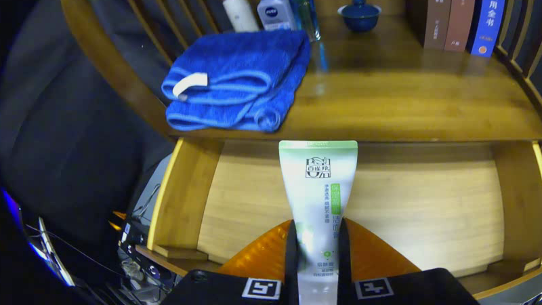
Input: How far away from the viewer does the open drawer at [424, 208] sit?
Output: About 0.246 m.
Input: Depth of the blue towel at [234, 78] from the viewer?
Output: About 0.244 m.
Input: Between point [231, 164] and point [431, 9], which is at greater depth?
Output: Point [231, 164].
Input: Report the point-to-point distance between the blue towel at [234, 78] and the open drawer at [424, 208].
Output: About 0.316 m.
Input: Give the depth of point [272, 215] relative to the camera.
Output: About 0.324 m.
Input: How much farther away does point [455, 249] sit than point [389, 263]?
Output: About 0.120 m.
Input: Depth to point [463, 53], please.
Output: About 0.208 m.
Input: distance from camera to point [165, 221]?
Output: About 0.289 m.
